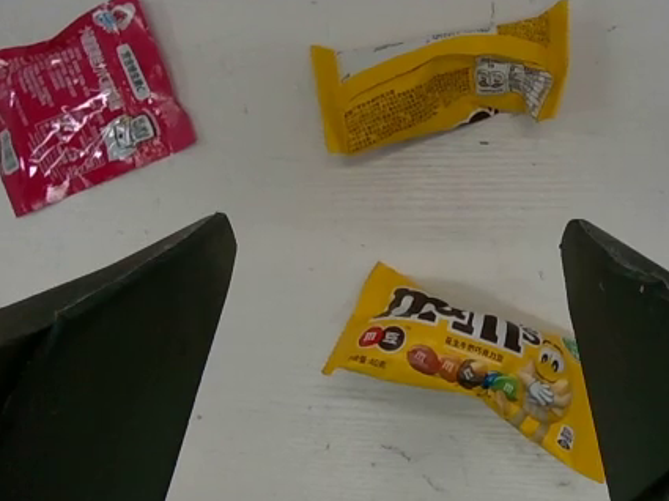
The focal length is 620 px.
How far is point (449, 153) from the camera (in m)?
0.32
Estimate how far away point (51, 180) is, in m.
0.32
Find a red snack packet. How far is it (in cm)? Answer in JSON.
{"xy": [81, 109], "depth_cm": 32.3}
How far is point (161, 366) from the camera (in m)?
0.11
